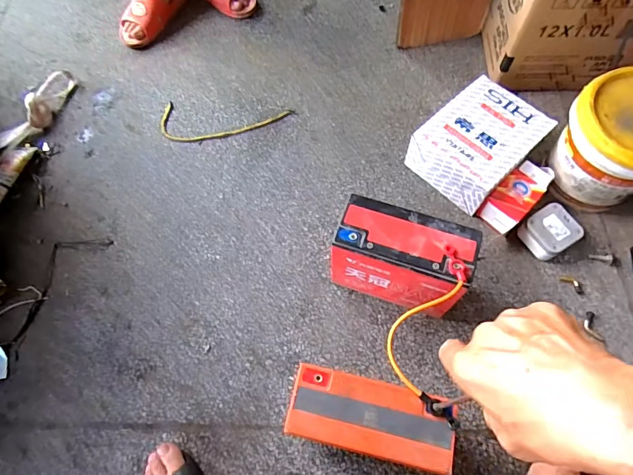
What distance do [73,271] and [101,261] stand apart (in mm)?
49

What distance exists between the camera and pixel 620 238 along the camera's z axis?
0.686 m

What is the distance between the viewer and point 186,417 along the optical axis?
601 millimetres

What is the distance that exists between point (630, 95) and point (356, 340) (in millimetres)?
542

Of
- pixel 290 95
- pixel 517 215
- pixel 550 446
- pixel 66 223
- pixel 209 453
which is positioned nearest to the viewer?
pixel 550 446

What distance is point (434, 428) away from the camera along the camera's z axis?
43.5cm

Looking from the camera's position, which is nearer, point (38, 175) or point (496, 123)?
point (496, 123)

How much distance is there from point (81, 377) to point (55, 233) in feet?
0.860

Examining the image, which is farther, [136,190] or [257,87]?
[257,87]

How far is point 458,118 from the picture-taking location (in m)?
0.689

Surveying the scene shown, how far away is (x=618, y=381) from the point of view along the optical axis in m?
0.195

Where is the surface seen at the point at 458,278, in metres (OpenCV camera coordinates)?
(0.170, 0.049, 0.492)

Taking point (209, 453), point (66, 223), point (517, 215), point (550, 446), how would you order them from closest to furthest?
1. point (550, 446)
2. point (209, 453)
3. point (517, 215)
4. point (66, 223)

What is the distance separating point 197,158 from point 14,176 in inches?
13.41

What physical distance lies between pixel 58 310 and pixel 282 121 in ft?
1.699

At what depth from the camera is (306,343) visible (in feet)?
2.097

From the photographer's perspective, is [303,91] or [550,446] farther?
[303,91]

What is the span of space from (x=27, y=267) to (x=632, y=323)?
0.985 meters

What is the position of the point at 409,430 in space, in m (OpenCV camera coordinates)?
(0.100, 0.206, 0.438)

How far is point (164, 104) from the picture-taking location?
84.4cm

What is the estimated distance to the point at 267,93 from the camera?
842 mm

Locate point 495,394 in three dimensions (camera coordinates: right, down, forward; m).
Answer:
(0.100, 0.088, 0.230)

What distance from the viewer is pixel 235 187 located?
0.756m
